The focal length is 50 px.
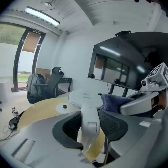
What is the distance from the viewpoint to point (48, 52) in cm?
168.2

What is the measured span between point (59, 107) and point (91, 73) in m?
0.732

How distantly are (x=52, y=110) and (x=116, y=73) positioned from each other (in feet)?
2.420

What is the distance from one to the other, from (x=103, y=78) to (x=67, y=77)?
1261mm

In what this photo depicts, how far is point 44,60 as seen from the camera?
1.685 m

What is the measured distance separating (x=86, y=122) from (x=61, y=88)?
1833mm

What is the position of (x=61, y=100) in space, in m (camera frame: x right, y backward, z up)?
(-0.243, -0.498, -0.177)

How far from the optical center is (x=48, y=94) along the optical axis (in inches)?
38.26

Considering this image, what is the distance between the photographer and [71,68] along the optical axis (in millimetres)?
1507

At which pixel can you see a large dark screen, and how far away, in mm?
(127,65), 394 mm

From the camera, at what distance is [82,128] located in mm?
74

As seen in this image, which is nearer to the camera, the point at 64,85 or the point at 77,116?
the point at 77,116

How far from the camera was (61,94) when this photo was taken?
1510mm

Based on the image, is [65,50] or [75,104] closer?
[75,104]

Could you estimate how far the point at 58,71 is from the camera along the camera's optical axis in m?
0.986

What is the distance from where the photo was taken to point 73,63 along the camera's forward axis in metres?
1.450

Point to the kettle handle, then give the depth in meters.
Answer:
[89,119], 0.085 meters

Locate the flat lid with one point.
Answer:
[82,97]

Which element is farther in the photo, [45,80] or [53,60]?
[53,60]

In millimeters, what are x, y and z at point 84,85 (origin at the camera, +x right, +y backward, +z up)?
(21, -1262, -38)

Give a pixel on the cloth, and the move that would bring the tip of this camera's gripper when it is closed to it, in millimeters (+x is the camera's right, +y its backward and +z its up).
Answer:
(111, 102), offset (47, 10, 12)
